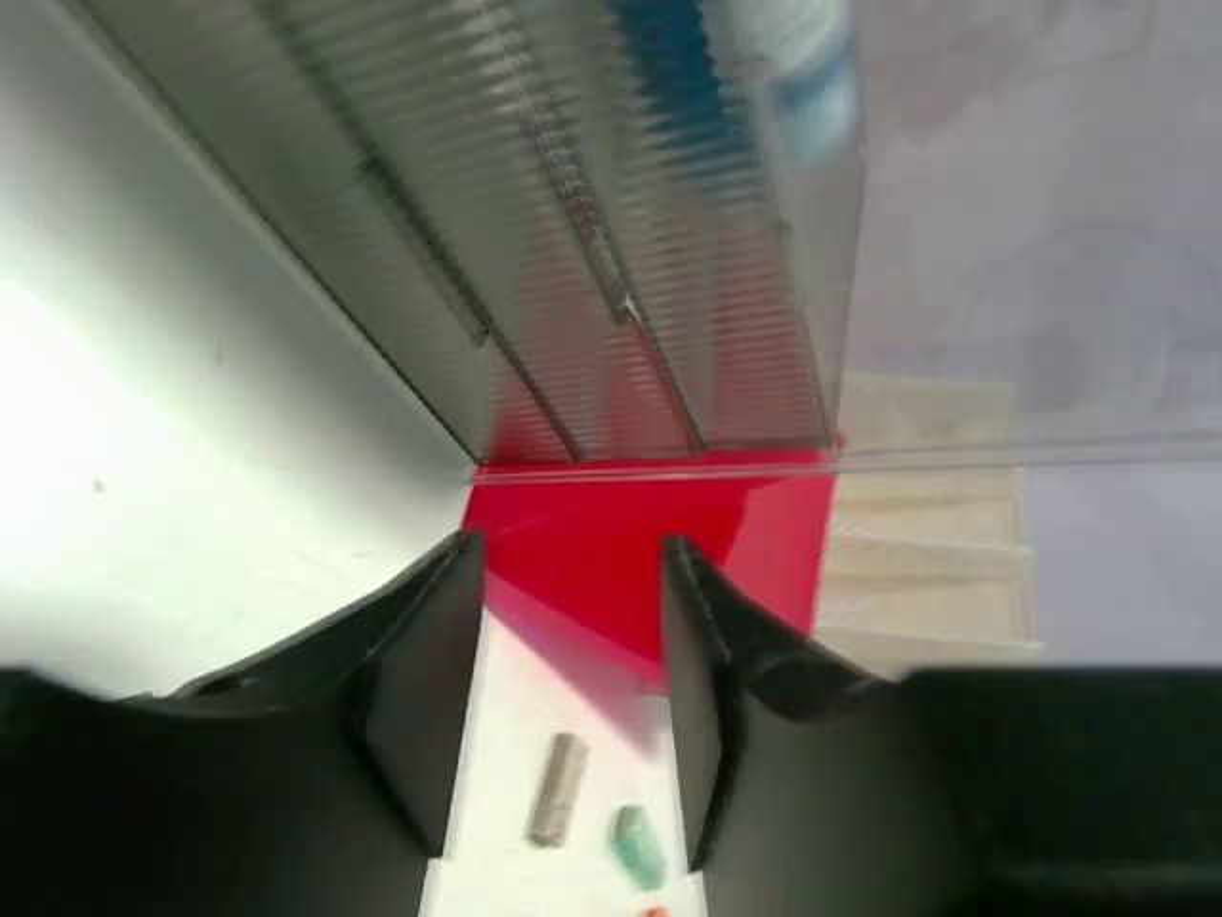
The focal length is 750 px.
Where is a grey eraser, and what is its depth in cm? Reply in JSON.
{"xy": [558, 788], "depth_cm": 39.0}
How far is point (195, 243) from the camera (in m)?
0.213
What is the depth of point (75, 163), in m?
0.183
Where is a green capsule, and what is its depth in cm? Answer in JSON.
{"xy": [640, 845], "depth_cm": 48.8}
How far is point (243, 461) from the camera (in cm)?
22.6
